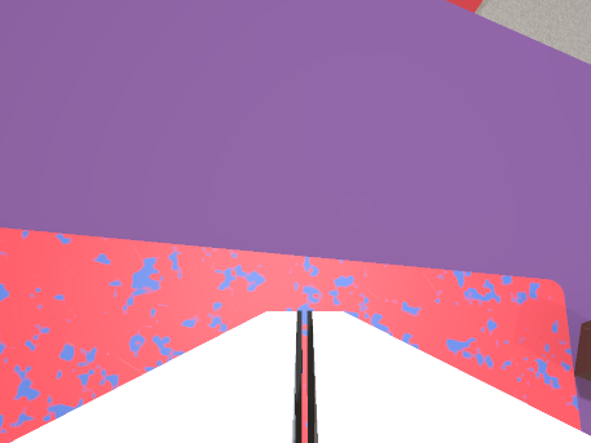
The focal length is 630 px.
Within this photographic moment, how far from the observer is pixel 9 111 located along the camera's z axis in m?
0.359

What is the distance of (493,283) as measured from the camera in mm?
375

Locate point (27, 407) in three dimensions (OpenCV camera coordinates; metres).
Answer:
(-0.129, 0.090, 0.302)

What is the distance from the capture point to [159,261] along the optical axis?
1.121 ft

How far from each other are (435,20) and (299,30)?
101 millimetres

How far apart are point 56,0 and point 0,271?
0.576 ft

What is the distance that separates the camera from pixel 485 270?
0.378m

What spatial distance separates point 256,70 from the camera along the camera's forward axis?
0.402 metres

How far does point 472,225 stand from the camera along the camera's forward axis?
389 mm

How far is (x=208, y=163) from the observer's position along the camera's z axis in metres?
0.371

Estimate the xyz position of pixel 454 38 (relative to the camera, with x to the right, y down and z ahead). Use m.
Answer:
(0.112, -0.129, 0.443)

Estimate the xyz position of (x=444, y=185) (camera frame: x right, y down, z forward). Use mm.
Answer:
(94, -23, 396)

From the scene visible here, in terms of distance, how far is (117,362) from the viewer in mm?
318

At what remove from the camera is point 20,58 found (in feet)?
1.225
